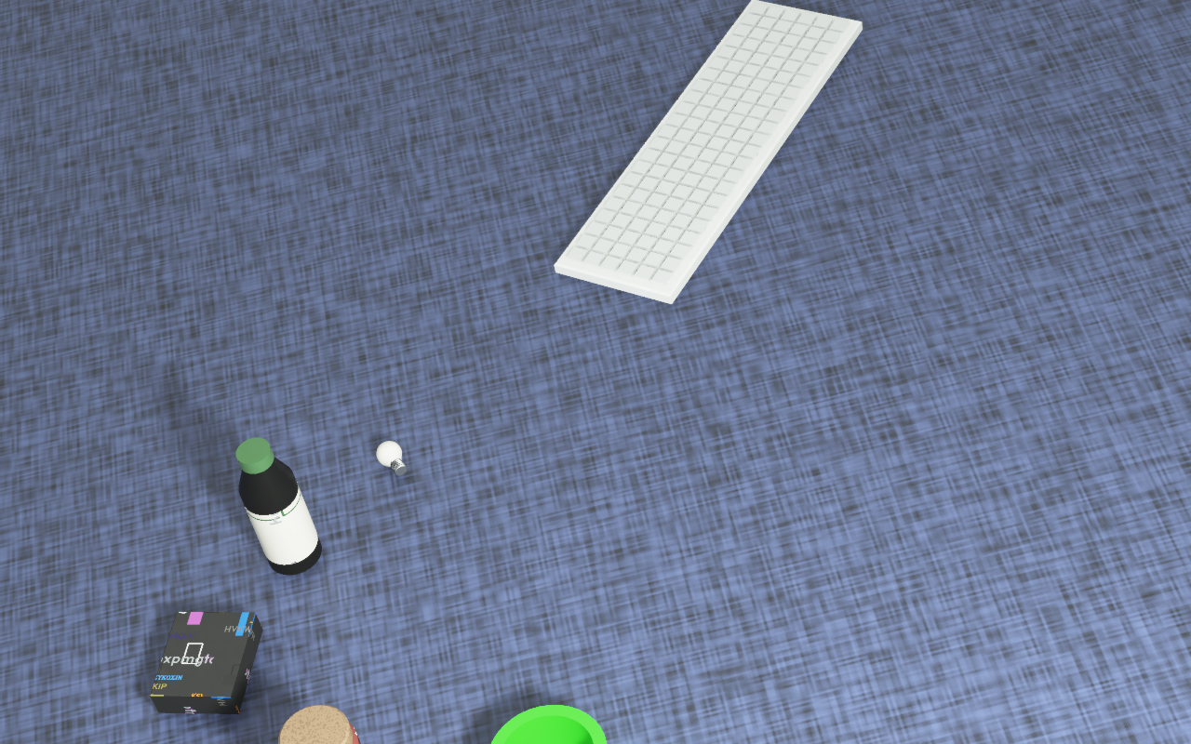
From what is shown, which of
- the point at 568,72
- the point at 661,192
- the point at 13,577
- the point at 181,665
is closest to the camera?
the point at 181,665

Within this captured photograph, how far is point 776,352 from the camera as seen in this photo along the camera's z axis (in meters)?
2.165

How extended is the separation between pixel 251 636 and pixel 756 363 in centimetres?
52.5

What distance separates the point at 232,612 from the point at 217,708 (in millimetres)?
90

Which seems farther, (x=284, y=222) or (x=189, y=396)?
(x=284, y=222)

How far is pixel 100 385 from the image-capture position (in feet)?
7.504

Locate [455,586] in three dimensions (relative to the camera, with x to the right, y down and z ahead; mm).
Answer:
(-122, 187, 2036)

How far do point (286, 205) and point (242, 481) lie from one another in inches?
19.60

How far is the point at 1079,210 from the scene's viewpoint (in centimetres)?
222.7

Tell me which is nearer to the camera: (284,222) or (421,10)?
(284,222)

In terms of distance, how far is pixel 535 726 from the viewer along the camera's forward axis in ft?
6.144

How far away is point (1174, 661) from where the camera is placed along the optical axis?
1858 mm

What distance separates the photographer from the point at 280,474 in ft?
6.586

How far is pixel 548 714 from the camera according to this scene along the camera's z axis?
1.865 m

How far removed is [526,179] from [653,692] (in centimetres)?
66.9

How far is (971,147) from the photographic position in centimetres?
231.4

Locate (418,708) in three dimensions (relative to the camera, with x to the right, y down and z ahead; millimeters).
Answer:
(-148, 281, 1952)
